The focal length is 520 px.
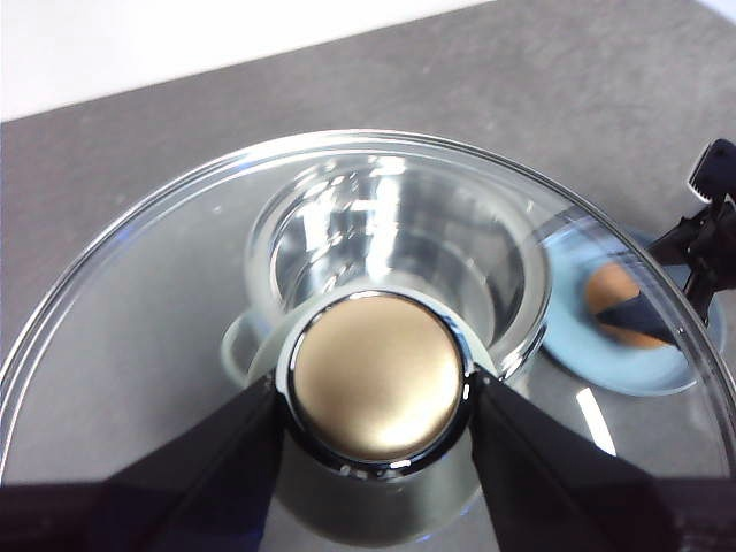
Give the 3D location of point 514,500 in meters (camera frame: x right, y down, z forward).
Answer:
(0.025, 0.041, 0.096)

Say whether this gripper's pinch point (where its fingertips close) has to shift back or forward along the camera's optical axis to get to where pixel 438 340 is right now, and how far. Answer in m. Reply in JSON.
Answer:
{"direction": "back", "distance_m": 0.020}

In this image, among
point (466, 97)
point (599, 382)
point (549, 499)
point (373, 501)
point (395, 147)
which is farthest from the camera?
point (466, 97)

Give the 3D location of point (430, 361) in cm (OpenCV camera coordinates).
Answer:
(1.1, 1.8, 11.0)

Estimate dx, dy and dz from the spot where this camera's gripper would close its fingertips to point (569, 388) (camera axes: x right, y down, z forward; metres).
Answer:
(0.182, 0.078, 0.361)

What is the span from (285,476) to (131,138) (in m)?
0.68

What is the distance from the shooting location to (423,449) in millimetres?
103

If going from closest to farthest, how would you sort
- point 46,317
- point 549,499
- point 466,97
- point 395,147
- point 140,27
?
point 549,499 → point 46,317 → point 395,147 → point 140,27 → point 466,97

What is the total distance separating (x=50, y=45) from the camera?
25.15 inches

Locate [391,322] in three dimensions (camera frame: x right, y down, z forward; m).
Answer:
(0.003, 0.010, 0.114)

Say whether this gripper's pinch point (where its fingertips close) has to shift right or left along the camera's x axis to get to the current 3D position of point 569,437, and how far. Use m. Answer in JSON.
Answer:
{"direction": "right", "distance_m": 0.034}

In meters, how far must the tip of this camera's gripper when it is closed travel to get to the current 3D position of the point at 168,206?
0.10

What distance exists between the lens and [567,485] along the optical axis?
77 millimetres

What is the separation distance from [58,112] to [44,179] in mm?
132

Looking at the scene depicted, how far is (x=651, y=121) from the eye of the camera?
74.0 cm

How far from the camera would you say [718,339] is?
1.700ft

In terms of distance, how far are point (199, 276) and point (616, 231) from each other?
447 mm

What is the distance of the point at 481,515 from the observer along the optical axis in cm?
42.3

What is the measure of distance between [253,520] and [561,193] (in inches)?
5.98

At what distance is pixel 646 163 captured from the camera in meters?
0.69

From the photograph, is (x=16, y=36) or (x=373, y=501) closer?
(x=373, y=501)

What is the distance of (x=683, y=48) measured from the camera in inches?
33.71

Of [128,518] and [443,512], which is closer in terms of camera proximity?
[128,518]

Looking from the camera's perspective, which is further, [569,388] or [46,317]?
[569,388]

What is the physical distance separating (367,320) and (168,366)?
0.43 metres

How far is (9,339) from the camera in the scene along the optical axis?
1.639ft
